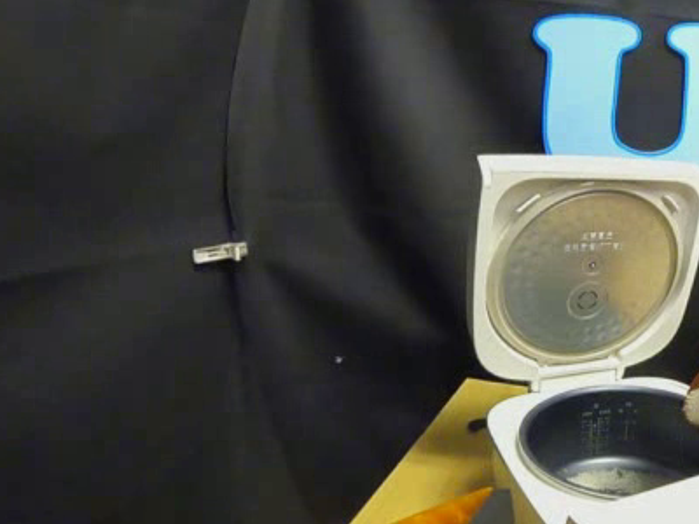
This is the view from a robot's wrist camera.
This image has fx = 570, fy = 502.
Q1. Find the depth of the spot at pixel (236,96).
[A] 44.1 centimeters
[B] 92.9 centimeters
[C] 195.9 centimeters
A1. B

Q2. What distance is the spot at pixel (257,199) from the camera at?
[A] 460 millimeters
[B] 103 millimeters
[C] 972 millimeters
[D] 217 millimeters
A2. C

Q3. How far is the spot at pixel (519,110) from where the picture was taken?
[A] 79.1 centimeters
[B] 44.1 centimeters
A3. A

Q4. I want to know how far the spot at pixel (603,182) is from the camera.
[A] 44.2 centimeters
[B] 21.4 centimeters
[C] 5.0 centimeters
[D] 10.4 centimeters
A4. A

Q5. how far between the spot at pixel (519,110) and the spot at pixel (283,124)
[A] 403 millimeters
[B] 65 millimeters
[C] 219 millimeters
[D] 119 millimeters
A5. A

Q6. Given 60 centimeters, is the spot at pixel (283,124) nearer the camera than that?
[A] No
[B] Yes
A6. A

